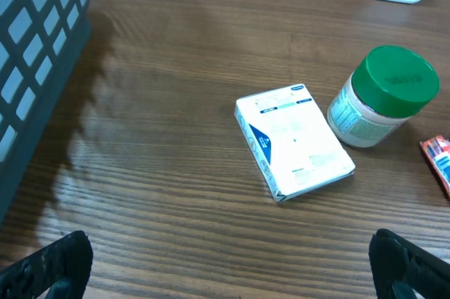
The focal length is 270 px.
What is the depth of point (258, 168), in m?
0.27
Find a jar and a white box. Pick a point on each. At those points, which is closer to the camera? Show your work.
Jar: at (392, 85), depth: about 22.6 cm
White box: at (303, 159), depth: about 25.2 cm
Comparison: 22.6 < 25.2
Closer: jar
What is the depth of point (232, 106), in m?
0.30
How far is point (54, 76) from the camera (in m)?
0.25
